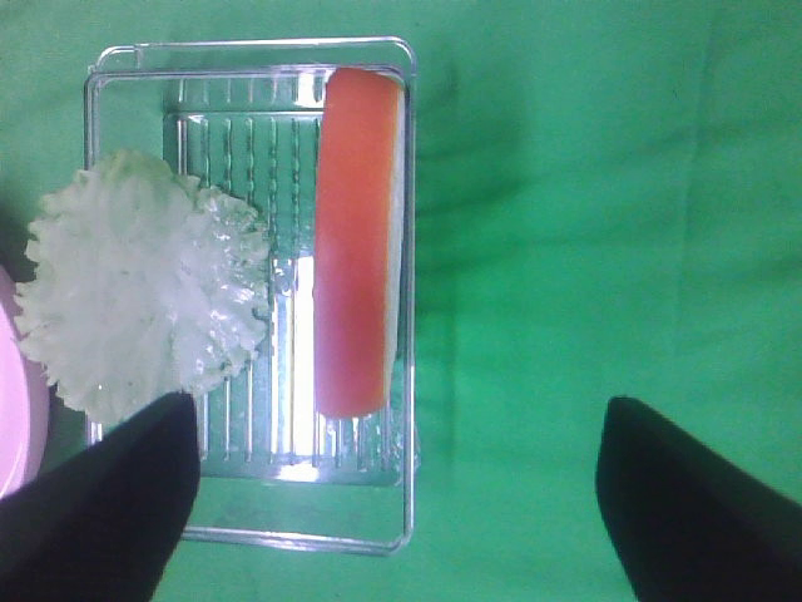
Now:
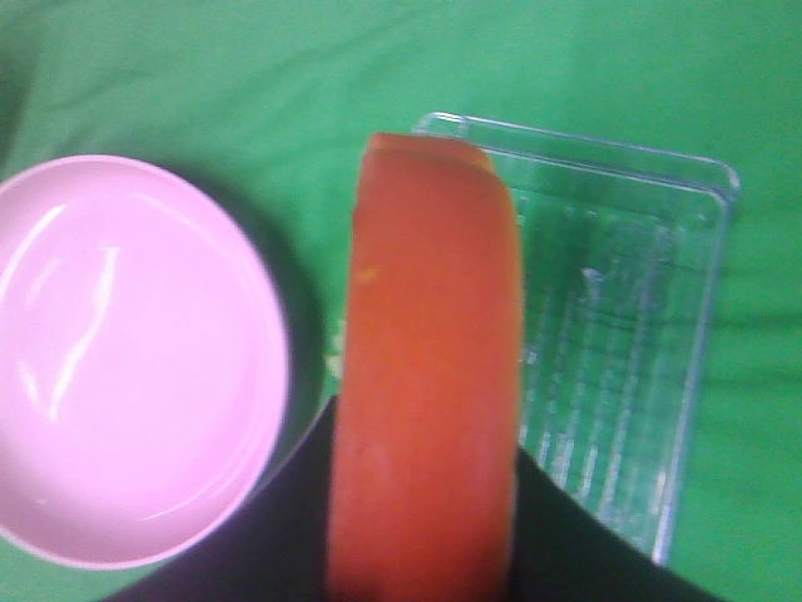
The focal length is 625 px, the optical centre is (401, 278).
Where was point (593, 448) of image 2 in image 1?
hidden
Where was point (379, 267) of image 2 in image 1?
moved
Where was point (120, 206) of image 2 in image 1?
out of view
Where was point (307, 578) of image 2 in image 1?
on the gripper
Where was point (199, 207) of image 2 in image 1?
out of view
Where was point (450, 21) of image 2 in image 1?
out of view
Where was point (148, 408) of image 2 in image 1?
out of view
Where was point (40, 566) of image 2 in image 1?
out of view
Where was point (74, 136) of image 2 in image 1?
out of view
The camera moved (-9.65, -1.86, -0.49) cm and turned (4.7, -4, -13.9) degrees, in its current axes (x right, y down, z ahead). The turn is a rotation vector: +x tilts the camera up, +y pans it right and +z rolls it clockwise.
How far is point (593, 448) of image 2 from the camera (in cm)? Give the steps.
Match in image 1: hidden, so can't triangulate
Estimated depth ~ 29.4 cm
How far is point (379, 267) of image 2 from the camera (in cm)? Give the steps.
Match in image 1: it moved, so can't triangulate
Estimated depth ~ 6.8 cm
